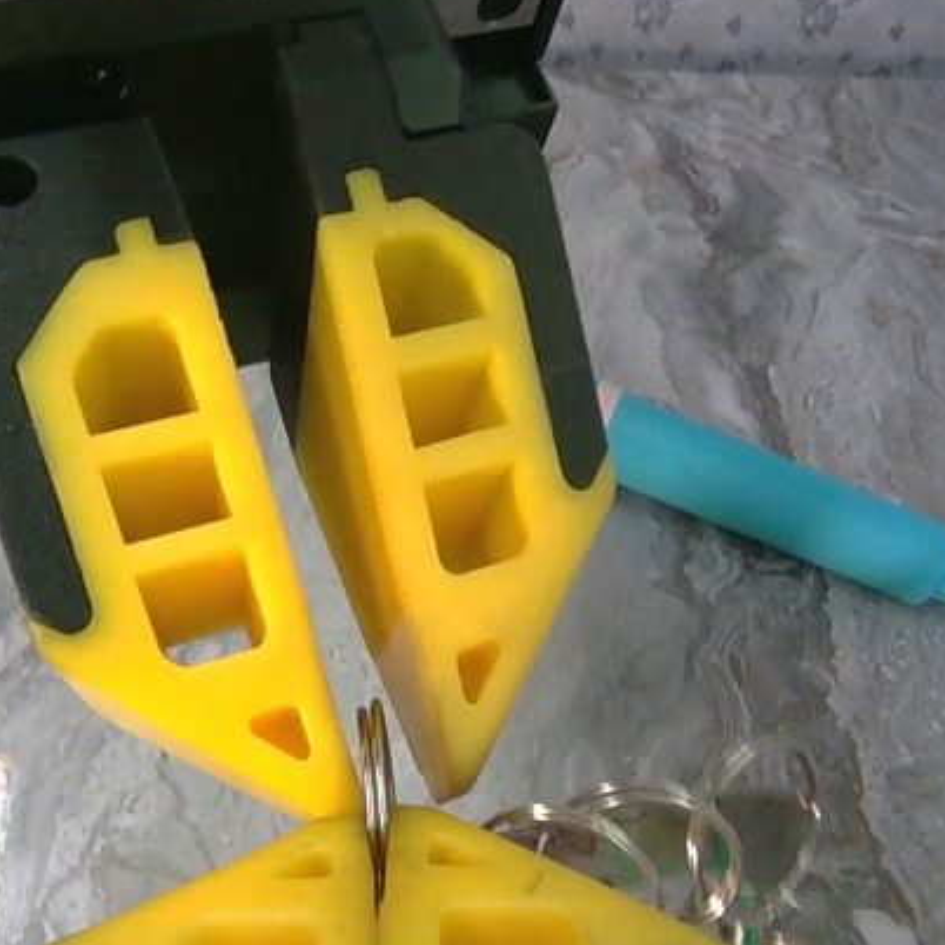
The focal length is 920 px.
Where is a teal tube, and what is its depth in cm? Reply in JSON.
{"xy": [675, 459], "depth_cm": 34.4}
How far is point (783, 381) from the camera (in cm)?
41.8
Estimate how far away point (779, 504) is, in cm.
33.7
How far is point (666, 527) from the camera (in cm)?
36.2
